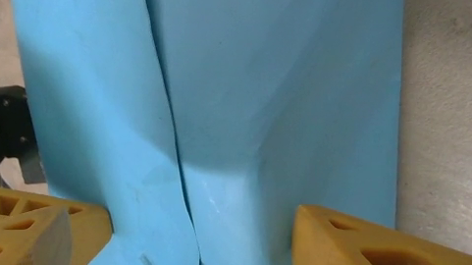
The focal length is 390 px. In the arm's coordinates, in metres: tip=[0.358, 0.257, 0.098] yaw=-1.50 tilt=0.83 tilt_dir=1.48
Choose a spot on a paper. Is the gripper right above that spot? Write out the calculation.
Paper: at (260, 47)
Where the gripper would land: (209, 206)
Gap right in the image ≈ 0.006 m
Gap up in the image ≈ 0.043 m
Image right, in the arm's axes = (cos(yaw), sin(yaw)) = (cos(-1.50), sin(-1.50)) = (0.071, -0.997)
Image up, in the arm's axes = (-sin(yaw), cos(yaw)) = (0.997, 0.071)
Move = gap right × image right + gap up × image up = 0.006 × (0.071, -0.997) + 0.043 × (0.997, 0.071) = (0.043, -0.003) m
New position = tip + move = (0.358, 0.257) + (0.043, -0.003) = (0.401, 0.254) m
Distance to move = √(0.043² + (-0.003)²) = 0.043 m
Lined up (within 0.02 m)? 0.043 ≥ 0.02, so no
